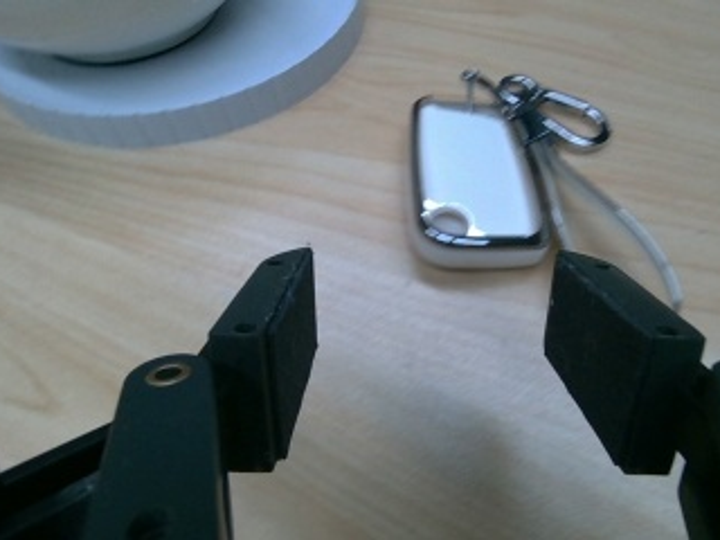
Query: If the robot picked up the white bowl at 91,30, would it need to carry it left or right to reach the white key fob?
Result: Right.
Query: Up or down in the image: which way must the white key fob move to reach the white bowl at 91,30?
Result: Up.
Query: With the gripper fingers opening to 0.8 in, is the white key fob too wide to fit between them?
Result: Yep.
